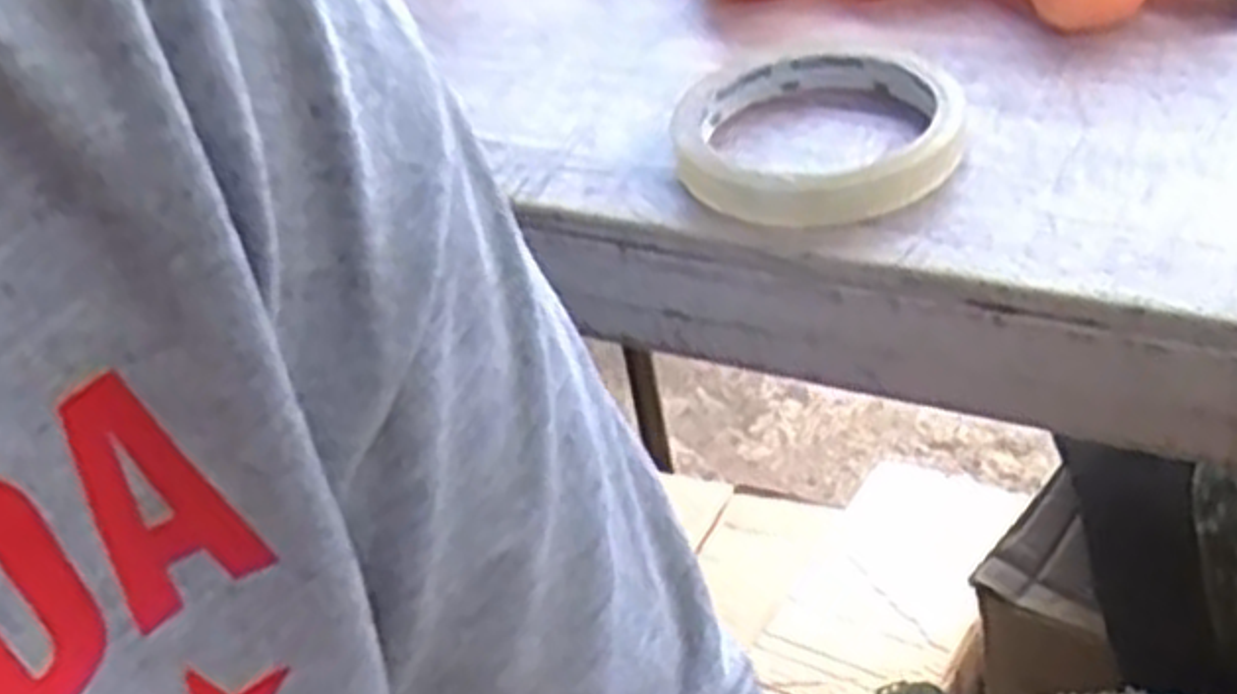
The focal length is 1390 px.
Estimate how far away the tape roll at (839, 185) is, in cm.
43.6
